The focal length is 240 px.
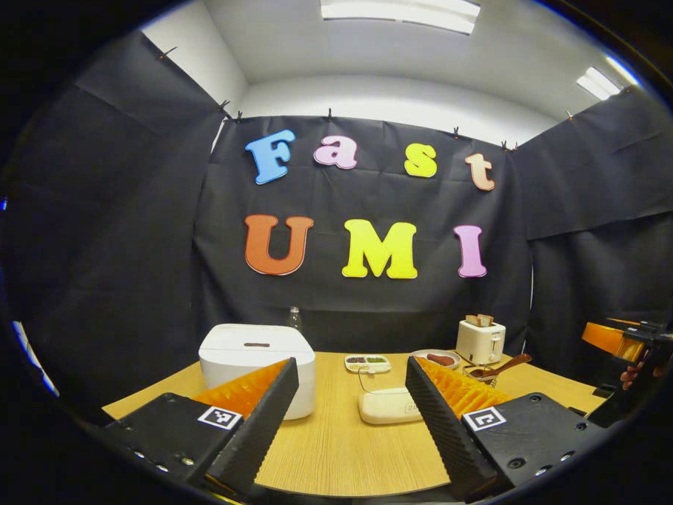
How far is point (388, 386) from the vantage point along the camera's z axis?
21.71 inches

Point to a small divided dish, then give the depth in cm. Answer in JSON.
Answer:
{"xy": [367, 363], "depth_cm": 70.8}

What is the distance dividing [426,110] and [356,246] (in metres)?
1.064

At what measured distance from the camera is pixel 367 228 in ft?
3.398

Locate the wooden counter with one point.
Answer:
[349,454]

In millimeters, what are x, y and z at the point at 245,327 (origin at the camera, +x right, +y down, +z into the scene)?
(-234, 211, 539)

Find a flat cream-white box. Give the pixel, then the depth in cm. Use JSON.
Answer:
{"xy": [389, 406], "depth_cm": 39.2}

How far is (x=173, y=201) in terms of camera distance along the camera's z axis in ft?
2.680

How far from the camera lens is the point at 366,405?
15.99 inches

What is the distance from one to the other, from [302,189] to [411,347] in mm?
961

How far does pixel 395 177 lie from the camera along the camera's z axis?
1065mm

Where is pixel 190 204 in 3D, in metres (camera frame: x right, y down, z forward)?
(-0.670, -0.246, 0.910)

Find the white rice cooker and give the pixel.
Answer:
(258,364)

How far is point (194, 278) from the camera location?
926 mm

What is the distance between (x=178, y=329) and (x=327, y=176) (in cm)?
103.7

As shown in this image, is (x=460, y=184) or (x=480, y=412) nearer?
(x=480, y=412)

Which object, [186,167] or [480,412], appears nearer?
[480,412]

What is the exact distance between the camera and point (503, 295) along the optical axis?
2.866ft

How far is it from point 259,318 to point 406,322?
0.642 m

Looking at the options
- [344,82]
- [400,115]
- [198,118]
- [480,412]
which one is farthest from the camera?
[344,82]

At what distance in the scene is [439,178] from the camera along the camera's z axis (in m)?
1.048
